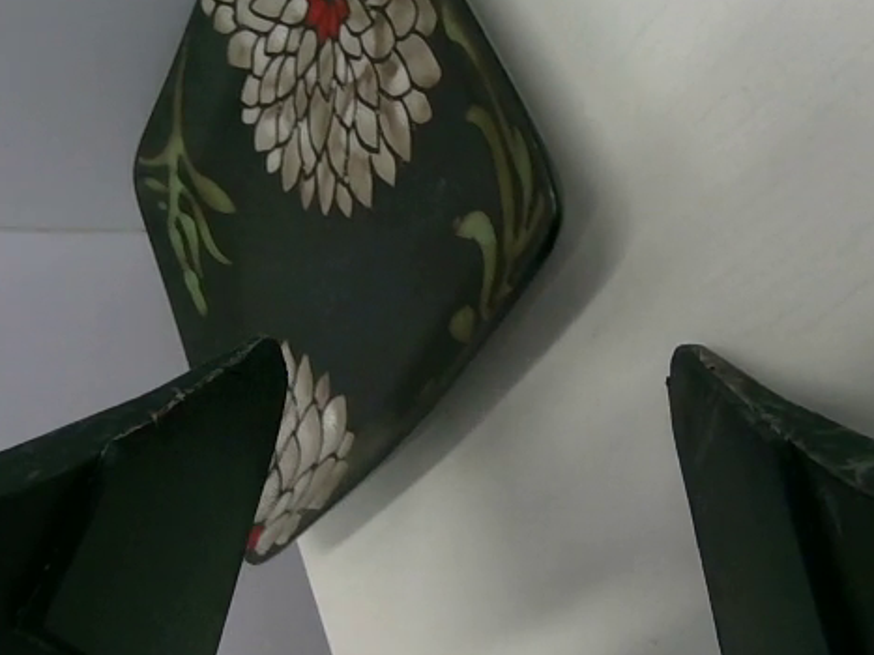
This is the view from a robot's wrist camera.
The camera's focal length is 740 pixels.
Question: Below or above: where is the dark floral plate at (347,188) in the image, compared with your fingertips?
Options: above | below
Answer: above

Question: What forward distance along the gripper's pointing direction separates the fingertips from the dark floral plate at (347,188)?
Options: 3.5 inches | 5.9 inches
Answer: 3.5 inches

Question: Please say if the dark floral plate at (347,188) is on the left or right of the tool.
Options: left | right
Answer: left

